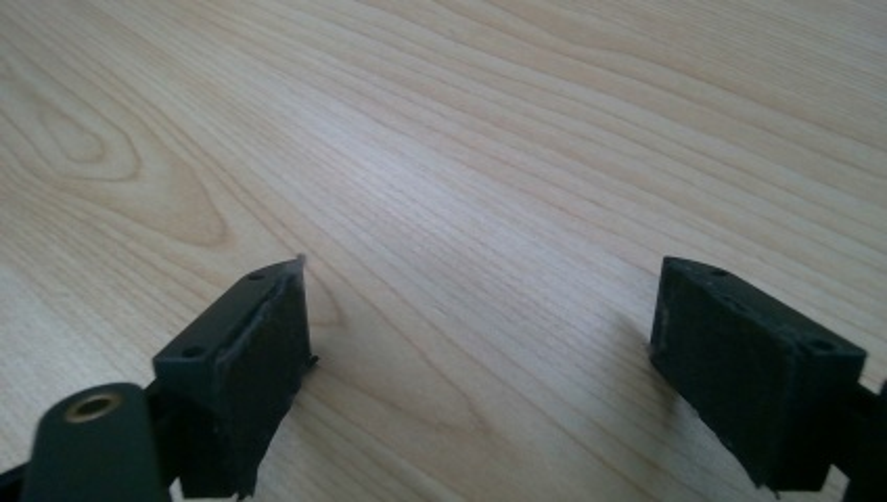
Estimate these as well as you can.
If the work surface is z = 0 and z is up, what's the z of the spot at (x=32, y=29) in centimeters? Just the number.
0
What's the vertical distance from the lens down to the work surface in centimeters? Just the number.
11
